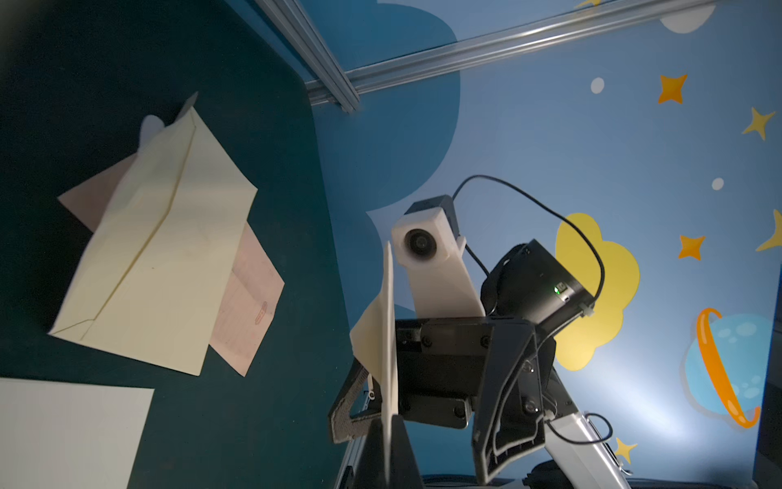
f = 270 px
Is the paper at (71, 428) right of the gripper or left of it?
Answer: left
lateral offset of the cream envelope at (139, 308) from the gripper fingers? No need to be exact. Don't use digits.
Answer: one hundred eighty-three millimetres left
